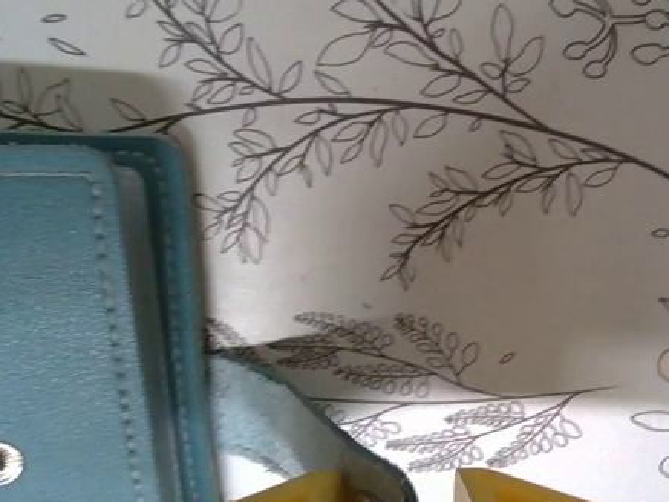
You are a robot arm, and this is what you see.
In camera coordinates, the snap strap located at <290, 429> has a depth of 111 mm.
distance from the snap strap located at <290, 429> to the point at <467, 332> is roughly 37 mm
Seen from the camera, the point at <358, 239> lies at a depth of 104 mm.
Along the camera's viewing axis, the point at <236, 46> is 97 mm out.
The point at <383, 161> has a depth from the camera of 99 mm.
